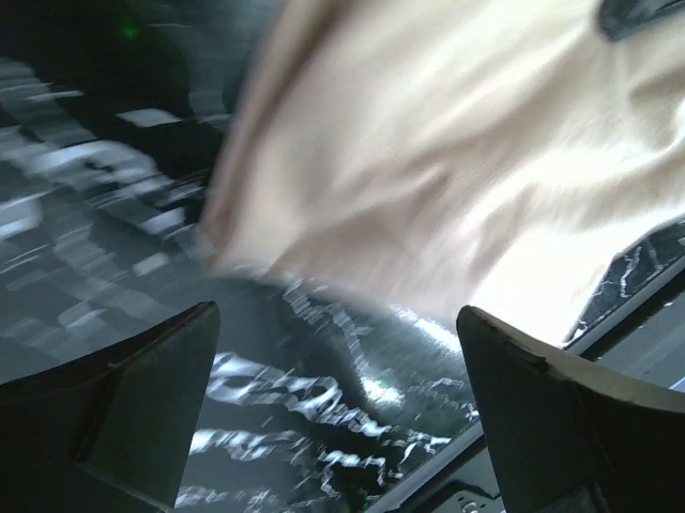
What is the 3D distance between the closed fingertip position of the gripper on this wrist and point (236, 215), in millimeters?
60

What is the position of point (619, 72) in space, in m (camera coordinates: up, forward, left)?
(0.084, 0.184, -0.123)

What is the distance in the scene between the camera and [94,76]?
0.429 ft

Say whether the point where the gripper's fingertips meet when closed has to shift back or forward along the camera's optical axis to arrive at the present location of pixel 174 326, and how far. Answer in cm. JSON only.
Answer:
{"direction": "back", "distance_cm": 3.7}

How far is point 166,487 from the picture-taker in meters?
0.104

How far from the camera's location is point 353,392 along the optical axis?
25.3 cm

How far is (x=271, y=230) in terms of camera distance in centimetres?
17.8

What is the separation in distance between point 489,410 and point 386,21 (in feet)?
0.433

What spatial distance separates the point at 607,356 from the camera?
12.50 inches

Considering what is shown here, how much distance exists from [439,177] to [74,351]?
0.588ft

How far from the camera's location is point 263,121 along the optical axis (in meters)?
0.153

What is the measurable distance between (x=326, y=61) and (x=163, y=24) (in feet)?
0.177

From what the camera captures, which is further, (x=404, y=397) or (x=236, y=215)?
(x=404, y=397)

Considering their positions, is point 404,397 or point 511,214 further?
point 404,397

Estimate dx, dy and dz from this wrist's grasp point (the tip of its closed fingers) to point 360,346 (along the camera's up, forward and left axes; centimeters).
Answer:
(-2.9, 8.4, -1.1)

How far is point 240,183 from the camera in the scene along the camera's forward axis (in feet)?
0.535

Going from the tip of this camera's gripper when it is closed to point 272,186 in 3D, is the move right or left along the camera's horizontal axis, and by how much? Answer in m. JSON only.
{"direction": "left", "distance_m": 0.027}

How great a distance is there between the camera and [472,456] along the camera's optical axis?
0.345 m

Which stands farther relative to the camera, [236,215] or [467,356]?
[236,215]

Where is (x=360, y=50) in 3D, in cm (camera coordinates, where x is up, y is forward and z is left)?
(7.5, 14.8, -0.6)

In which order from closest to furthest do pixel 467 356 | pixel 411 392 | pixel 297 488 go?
pixel 467 356
pixel 411 392
pixel 297 488

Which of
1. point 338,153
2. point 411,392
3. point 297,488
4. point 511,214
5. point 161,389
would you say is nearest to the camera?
point 161,389

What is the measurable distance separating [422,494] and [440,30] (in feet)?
1.163

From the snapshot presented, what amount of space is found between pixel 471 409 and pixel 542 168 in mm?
186

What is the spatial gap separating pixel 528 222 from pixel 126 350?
195 millimetres

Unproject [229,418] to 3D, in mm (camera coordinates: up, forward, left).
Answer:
(-89, 234, 64)

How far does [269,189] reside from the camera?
168 mm
